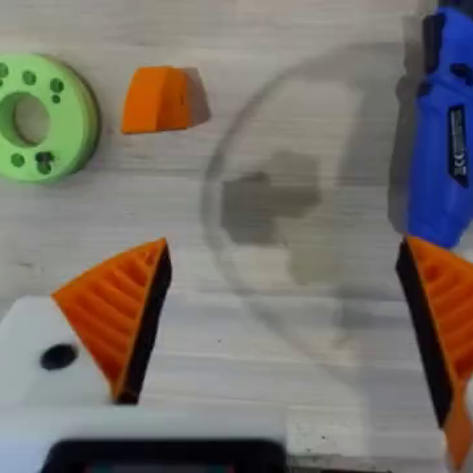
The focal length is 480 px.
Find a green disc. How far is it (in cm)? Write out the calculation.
Pixel: (15, 76)
Endpoints: (30, 54), (30, 181)
Size in the image = 181 - 54 = 127 px
Physical size ≈ 8.6 cm
Depth = focal length · physical size / size in the image = 480 · 8.6 / 127 = 32.5 cm
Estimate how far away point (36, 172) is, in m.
0.338
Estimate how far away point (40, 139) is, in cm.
35.2
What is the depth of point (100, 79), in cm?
34.1
